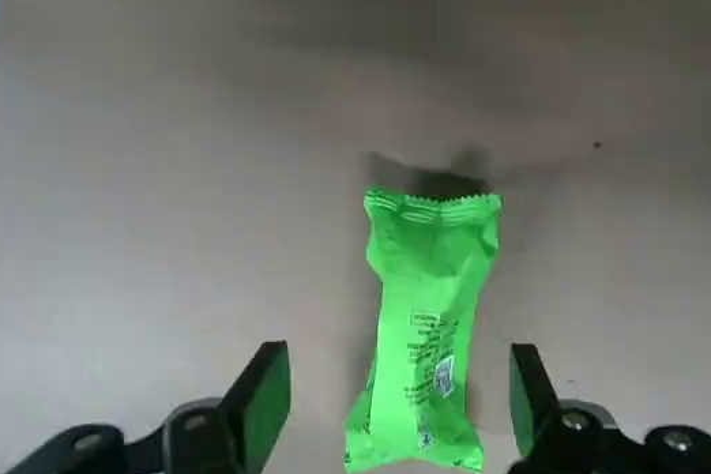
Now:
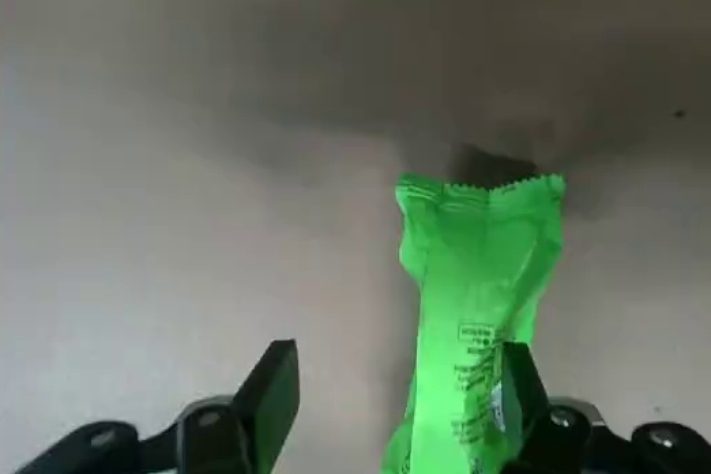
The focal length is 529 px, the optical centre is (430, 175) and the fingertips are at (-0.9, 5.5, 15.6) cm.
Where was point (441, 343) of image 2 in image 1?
[397, 326]
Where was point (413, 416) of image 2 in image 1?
[373, 385]
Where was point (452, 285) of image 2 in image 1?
[408, 280]
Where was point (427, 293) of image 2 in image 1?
[387, 287]
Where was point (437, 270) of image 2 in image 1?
[396, 268]
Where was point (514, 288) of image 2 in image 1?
[458, 282]
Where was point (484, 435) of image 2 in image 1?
[429, 398]
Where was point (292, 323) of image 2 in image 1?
[268, 312]
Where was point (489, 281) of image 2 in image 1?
[438, 277]
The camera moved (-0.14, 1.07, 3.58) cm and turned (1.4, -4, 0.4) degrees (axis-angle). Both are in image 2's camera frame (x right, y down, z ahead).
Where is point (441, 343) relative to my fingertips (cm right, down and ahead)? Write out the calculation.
In image 1: (397, 326)
Lens distortion: small
With the camera's turn undone = (397, 326) rotated by (-1.4, 4, -0.4) degrees = (435, 340)
Disparity in x = 435 - 441 = -6 px, too small to triangulate
Depth by eye ≈ 14.5 cm
Right of the camera = (x - centre x) * depth / focal length = (441 - 430) * 14.5 / 529 = 0.3 cm
Down from the camera = (y - centre y) * depth / focal length = (343 - 175) * 14.5 / 529 = 4.6 cm
Offset = (right, down, depth) - fingertips = (0.3, 4.6, 14.5) - (-0.9, 5.5, 15.6) = (1.2, -0.9, -1.1) cm
Between the fingers? yes
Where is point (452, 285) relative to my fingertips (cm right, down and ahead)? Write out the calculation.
In image 1: (408, 280)
Lens distortion: small
With the camera's turn undone = (408, 280) rotated by (-1.4, 4, -0.4) degrees = (446, 293)
Disparity in y = 293 - 285 = 8 px, too small to triangulate
Depth by eye ≈ 14.4 cm
Right of the camera = (x - centre x) * depth / focal length = (452 - 430) * 14.4 / 529 = 0.6 cm
Down from the camera = (y - centre y) * depth / focal length = (285 - 175) * 14.4 / 529 = 3.0 cm
Offset = (right, down, depth) - fingertips = (0.6, 3.0, 14.4) - (-0.9, 5.5, 15.6) = (1.5, -2.5, -1.2) cm
Between the fingers? no
